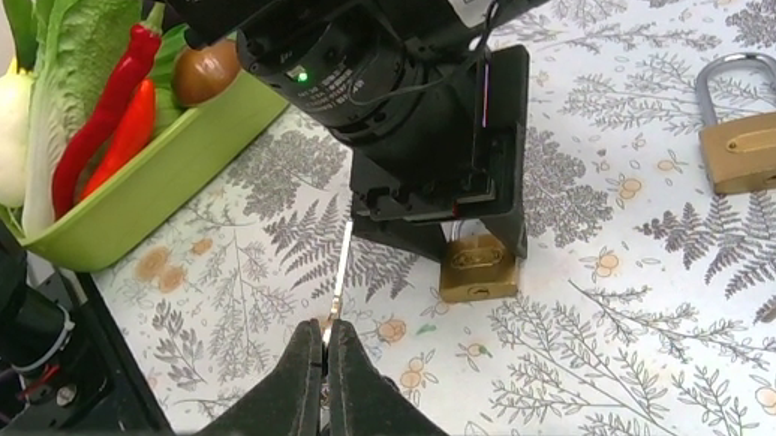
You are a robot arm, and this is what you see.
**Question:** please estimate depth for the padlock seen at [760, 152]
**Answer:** 12.8 in.

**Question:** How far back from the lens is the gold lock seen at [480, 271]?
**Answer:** 14.2 in.

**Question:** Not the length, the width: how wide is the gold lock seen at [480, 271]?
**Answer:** 1.8 in.

